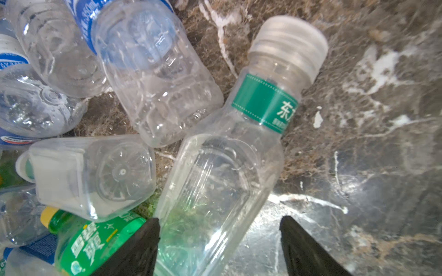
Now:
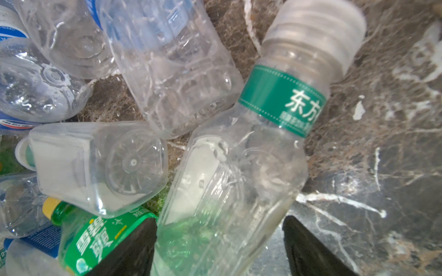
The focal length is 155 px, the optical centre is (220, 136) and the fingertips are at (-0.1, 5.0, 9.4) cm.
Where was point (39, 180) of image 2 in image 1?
[37, 191]
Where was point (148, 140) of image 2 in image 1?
[136, 151]
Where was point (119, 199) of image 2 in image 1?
[109, 205]
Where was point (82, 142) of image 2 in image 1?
[76, 155]
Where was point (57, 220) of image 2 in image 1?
[54, 228]
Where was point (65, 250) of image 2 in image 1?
[61, 254]
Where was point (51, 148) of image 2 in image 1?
[49, 162]
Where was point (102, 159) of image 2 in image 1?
[94, 170]
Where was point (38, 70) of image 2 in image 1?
[37, 91]
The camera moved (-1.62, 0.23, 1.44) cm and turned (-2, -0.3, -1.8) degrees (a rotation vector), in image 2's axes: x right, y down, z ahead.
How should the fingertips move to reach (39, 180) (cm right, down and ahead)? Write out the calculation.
Same point in image 1: (37, 191)
Lens distortion: small
Without the rotation = (37, 191) rotated by (2, 0.3, 1.8) degrees = (39, 179)
Shift in y = 179 − 180 = -1 px, too small to triangulate
Depth ≈ 12.0 cm
Right of the camera ≈ -14.2 cm
Down from the camera ≈ 3.2 cm
Offset = (right, down, depth) − fingertips = (-14.2, 3.2, 12.0) − (-0.1, 5.0, 9.4) = (-14.1, -1.8, 2.6) cm
Is that point where the fingertips would close? no
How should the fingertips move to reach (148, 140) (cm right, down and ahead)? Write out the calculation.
Same point in image 1: (136, 151)
Lens distortion: small
Without the rotation = (136, 151) rotated by (2, 0.3, 1.8) degrees = (137, 143)
Shift in x = 137 − 148 = -11 px
Pixels from centre = 137 − 220 = -83 px
Depth = (focal length × move right − pixels from centre × move ahead) / shift = (155 × (-1.62) − (-83) × 1.44) / (-11) = (-251.1 − (-119.52)) / (-11) = -131.58 / (-11) = 12.0 cm
Right of the camera = (x − centre x) × depth / focal length = (148 − 220) × 12.0 / 155 = -5.6 cm
Down from the camera = (y − centre y) × depth / focal length = (140 − 136) × 12.0 / 155 = 0.3 cm
Offset = (right, down, depth) − fingertips = (-5.6, 0.3, 12.0) − (-0.1, 5.0, 9.4) = (-5.5, -4.7, 2.6) cm
Is that point where the fingertips would close? no
